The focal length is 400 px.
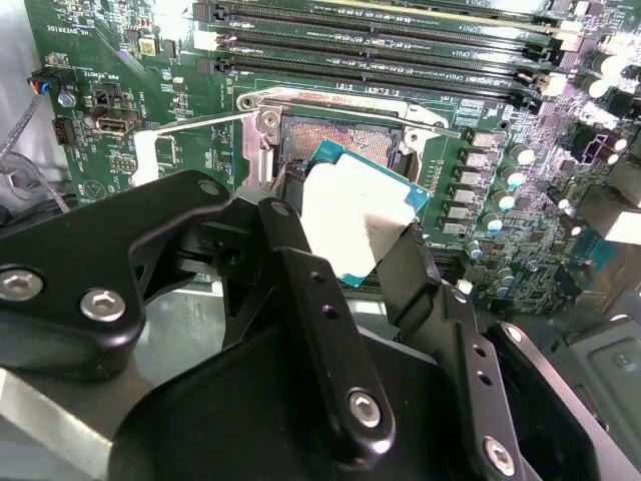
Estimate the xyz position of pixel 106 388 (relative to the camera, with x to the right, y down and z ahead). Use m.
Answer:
(-0.033, 0.023, 0.061)

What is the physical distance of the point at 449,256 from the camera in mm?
238

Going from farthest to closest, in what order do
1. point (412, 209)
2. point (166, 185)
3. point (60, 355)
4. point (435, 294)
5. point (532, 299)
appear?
point (532, 299), point (412, 209), point (435, 294), point (166, 185), point (60, 355)

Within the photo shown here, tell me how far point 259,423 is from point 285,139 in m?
0.16

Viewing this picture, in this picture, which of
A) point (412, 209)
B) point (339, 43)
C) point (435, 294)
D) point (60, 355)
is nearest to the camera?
point (60, 355)

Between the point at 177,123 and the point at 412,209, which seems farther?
the point at 177,123

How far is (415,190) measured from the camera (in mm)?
145

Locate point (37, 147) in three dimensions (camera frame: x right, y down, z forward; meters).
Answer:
(-0.159, -0.051, 0.221)

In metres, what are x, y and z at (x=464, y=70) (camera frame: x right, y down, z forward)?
(0.065, -0.076, 0.178)

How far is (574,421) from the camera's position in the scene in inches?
3.44

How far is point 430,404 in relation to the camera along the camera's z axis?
0.261ft

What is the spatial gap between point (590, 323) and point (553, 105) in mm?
131

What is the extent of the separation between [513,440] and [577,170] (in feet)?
0.60

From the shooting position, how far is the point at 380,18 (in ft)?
0.55

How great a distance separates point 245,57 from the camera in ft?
0.57

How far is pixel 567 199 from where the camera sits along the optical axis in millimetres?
204

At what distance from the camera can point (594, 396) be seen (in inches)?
7.62

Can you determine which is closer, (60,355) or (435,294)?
(60,355)

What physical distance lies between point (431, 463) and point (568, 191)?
0.633ft

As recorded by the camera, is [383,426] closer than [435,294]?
Yes

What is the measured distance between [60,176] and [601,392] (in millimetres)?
317

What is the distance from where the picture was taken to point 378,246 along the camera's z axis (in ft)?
0.51

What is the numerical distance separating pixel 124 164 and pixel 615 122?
250mm
